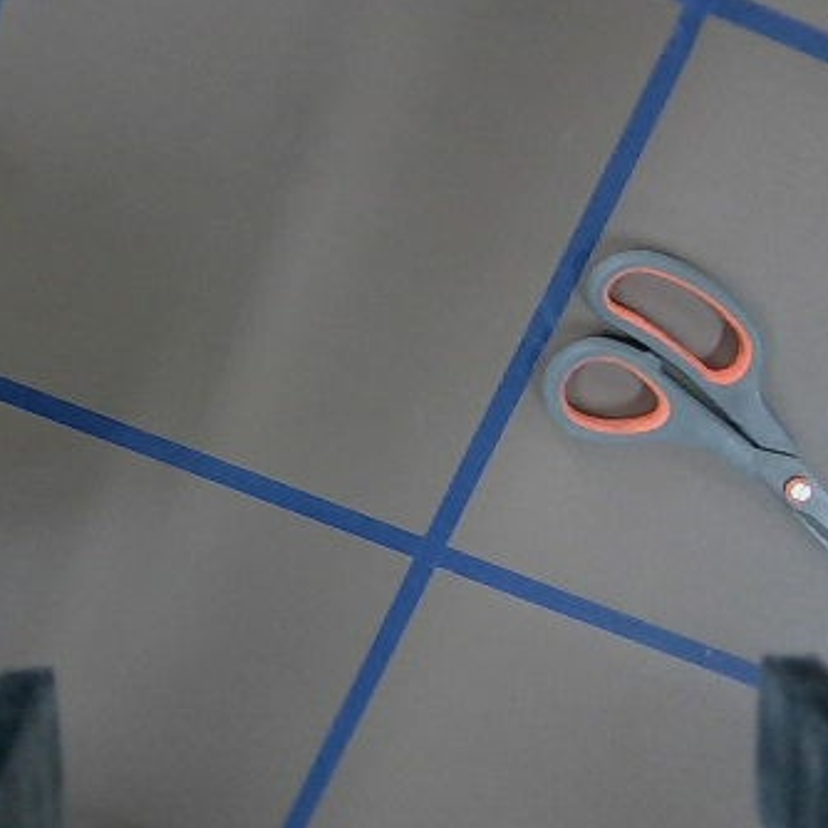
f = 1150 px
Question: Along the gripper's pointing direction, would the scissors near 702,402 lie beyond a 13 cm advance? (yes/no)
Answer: yes

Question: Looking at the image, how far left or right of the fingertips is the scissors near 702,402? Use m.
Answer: From here, 0.136 m to the right.

